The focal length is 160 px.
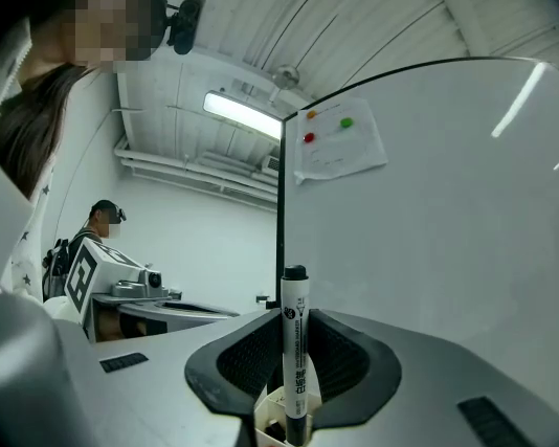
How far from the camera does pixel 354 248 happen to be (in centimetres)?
23.8

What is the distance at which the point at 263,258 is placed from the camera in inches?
94.74

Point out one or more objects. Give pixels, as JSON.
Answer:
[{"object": "pale compartmented tray", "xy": [268, 416]}]

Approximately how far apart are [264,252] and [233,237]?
523 mm

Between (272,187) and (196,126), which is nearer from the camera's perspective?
(196,126)

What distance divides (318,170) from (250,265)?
2148 mm

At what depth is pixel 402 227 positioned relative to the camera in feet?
0.651

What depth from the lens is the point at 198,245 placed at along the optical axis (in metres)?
2.063

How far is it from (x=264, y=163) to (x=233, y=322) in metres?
2.183

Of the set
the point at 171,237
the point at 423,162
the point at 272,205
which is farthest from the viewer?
the point at 272,205

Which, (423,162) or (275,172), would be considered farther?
(275,172)

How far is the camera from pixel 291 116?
492 mm

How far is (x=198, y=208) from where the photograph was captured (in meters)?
2.220

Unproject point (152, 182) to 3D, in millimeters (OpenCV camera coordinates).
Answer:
(-1892, -614, 2013)

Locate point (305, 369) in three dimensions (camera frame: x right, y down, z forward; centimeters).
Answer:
(1.5, 10.0, 8.3)

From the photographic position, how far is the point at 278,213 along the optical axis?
0.368 metres

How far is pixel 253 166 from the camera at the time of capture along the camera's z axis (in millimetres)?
2279

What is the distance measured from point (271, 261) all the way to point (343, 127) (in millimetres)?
2288
